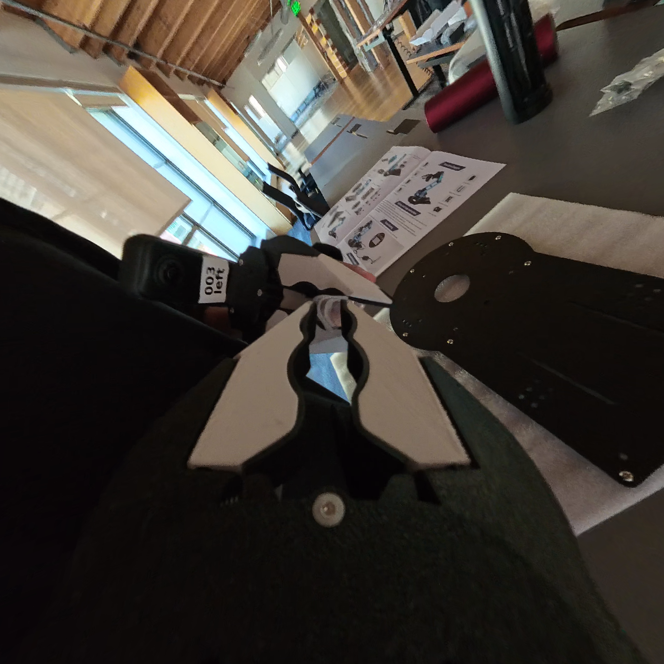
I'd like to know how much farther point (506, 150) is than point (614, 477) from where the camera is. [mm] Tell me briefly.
How much farther point (506, 150) is than point (614, 477) from the camera: 241 mm.
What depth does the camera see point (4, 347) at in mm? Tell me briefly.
From the viewpoint of this photo, point (4, 347) is 167 mm away.
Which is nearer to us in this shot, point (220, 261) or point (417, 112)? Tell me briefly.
Of point (220, 261) and point (417, 112), the shallower in depth is point (220, 261).
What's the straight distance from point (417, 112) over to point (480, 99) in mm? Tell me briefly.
Going straight from point (417, 112) to point (480, 99) covers 1578 mm.
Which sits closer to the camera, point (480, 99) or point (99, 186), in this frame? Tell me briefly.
Of point (99, 186) and point (480, 99), the one nearer the lens is point (480, 99).
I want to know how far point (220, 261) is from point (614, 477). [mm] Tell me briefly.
The straight-line distance between point (220, 261) and point (614, 477) is 304 mm.
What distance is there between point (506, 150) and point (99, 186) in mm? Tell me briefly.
The estimated distance from point (99, 186) to point (506, 150) is 2953 mm.
